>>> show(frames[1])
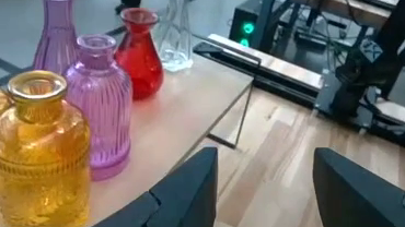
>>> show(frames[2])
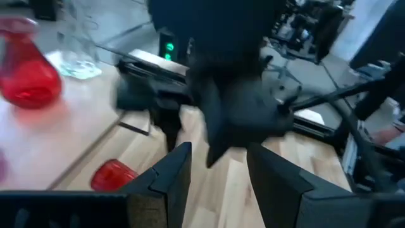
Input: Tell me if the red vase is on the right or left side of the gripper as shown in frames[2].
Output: Left.
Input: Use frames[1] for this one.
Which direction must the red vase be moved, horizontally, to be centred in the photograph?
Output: Right.
